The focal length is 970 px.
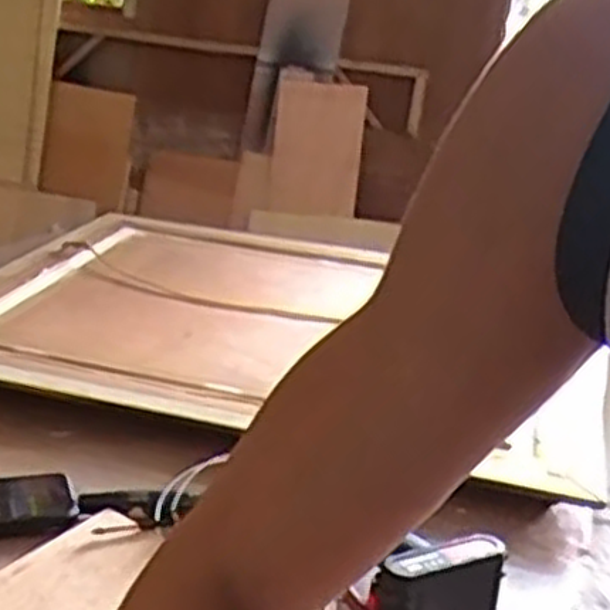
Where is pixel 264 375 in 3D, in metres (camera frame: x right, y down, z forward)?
(-0.045, 0.078, 1.084)

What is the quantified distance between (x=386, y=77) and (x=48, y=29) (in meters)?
0.875

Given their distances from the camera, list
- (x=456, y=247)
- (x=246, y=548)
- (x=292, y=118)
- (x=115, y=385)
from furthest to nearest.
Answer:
(x=292, y=118) > (x=115, y=385) > (x=246, y=548) > (x=456, y=247)

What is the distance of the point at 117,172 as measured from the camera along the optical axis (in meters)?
2.431

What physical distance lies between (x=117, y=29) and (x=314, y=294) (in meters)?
1.365

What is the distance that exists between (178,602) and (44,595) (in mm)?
385

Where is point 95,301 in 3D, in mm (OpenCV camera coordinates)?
(-275, -5, 1271)

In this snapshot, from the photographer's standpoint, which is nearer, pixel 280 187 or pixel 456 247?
pixel 456 247

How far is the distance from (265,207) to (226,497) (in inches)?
75.95

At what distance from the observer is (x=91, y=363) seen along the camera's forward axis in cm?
104.0

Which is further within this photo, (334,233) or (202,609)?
(334,233)

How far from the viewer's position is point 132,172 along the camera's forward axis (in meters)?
2.430

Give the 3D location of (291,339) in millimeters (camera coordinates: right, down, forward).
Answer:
(-16, 41, 1150)

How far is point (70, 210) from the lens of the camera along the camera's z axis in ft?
7.726

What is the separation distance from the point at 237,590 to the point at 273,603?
1.4 cm

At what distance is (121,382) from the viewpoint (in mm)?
1006

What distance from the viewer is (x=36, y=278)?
4.288 feet

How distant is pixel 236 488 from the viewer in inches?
14.14

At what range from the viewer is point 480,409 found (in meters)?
0.302

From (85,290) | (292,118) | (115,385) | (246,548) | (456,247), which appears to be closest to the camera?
(456,247)

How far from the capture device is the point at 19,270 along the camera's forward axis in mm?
1326

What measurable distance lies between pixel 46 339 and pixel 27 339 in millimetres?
21

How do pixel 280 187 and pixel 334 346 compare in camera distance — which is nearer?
pixel 334 346
